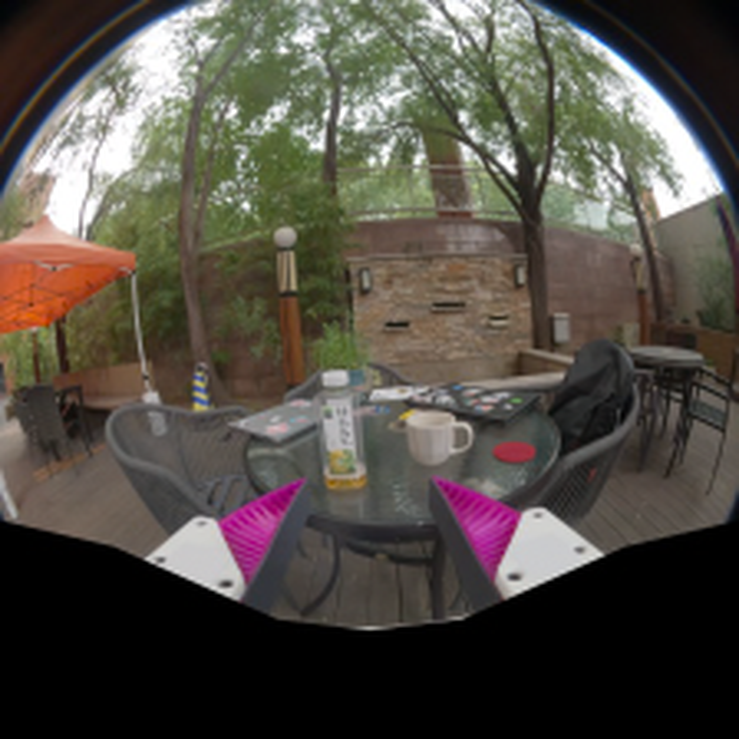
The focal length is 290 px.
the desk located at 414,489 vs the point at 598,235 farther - the point at 598,235
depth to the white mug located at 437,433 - 0.48 m
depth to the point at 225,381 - 3.13 m
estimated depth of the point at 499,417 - 0.64 m
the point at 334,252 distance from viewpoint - 3.00 m
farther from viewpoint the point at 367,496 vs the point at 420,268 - the point at 420,268
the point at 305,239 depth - 2.91 m
